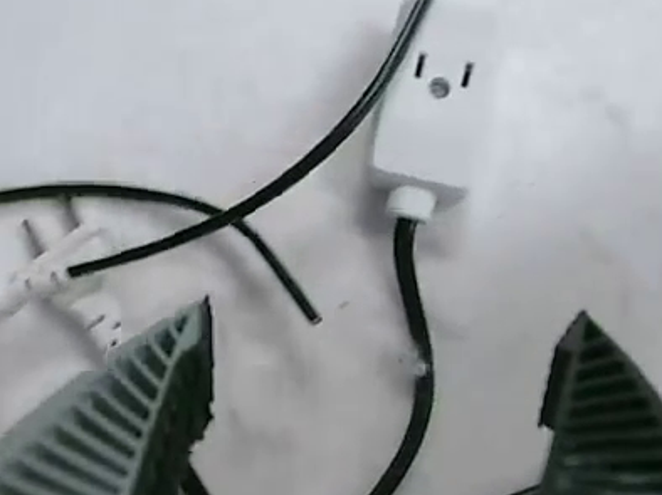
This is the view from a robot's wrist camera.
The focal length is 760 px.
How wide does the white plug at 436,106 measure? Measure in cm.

It measures about 3 centimeters.

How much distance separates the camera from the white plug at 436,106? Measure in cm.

The depth is 19 centimeters.

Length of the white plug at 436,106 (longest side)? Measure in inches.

I'd say 2 inches.

